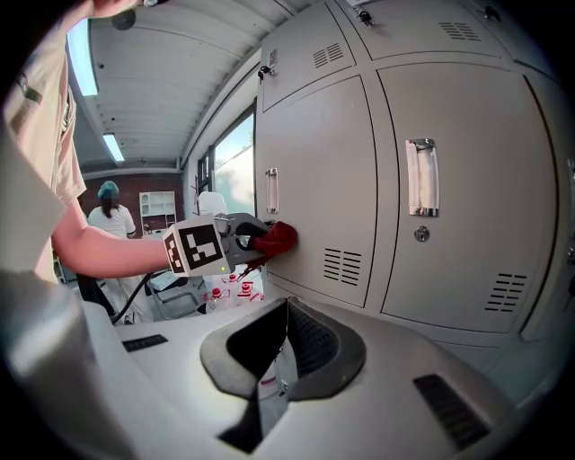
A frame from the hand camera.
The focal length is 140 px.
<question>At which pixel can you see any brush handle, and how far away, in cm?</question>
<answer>No brush handle in view, so I can't say.</answer>
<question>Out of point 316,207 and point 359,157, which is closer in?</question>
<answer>Point 359,157.</answer>
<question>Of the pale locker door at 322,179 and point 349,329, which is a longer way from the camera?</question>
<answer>The pale locker door at 322,179.</answer>
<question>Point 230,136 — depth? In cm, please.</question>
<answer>Around 200.0 cm.</answer>
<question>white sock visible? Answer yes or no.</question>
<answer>No.</answer>
